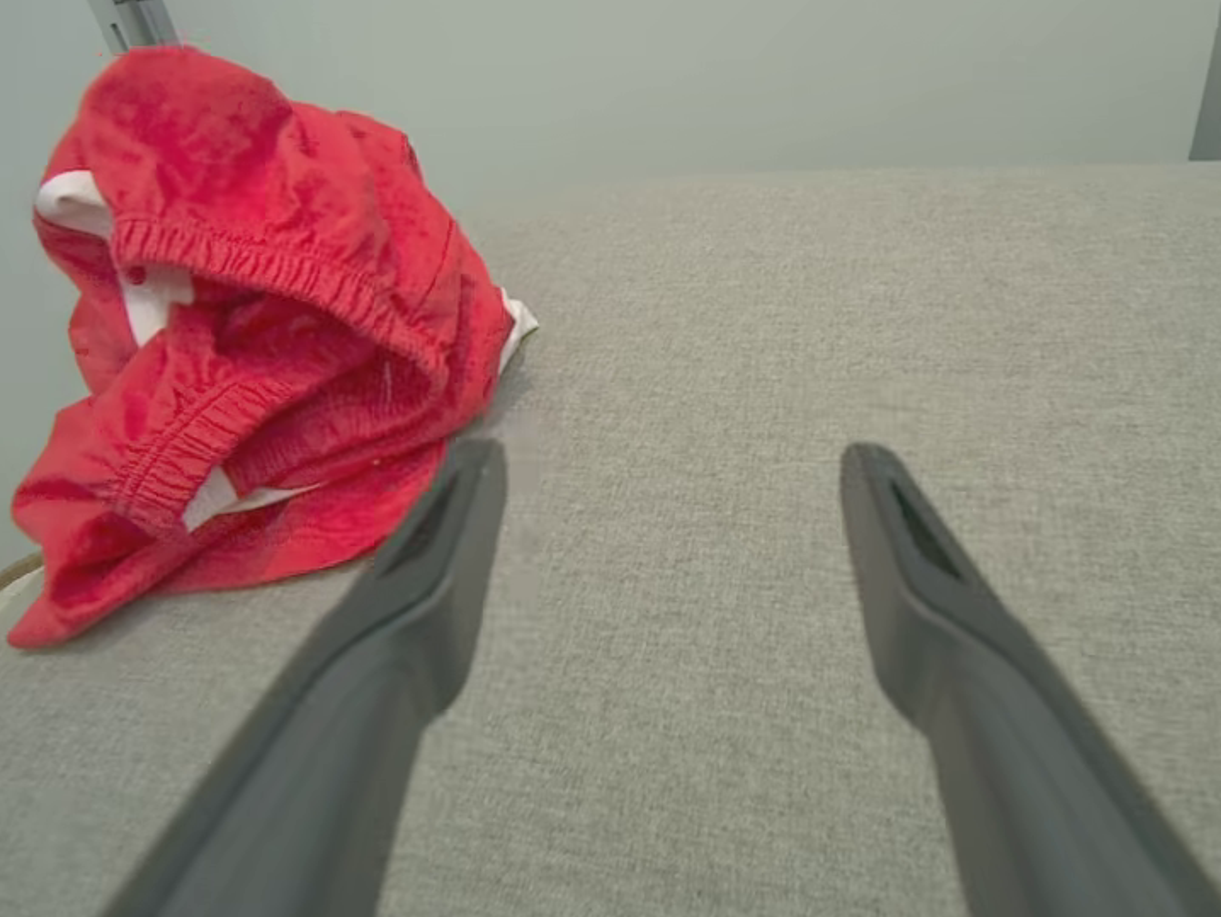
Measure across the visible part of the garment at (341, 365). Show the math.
Real size ~ 16.2 cm
Edges: (72, 344), (495, 377)
Apparent size = sqrt((495 - 72)**2 + (377 - 344)**2) = 424 px
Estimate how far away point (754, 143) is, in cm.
76.9
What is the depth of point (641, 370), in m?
0.32
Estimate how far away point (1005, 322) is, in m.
0.31
